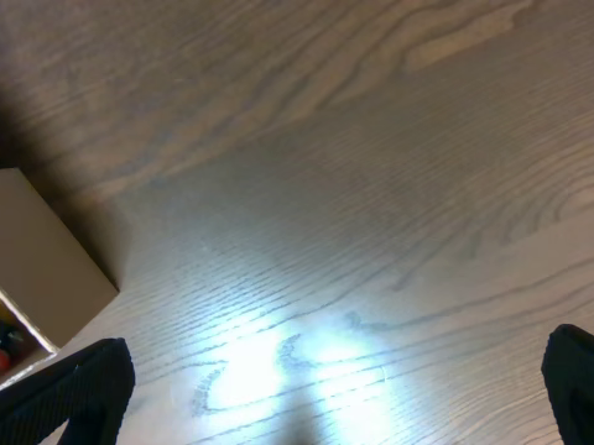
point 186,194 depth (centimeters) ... 35.2
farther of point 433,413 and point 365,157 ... point 433,413
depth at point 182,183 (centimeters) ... 35.0
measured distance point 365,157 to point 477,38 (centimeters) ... 13.6
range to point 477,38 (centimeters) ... 32.6
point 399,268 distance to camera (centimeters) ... 36.8
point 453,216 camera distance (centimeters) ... 35.8
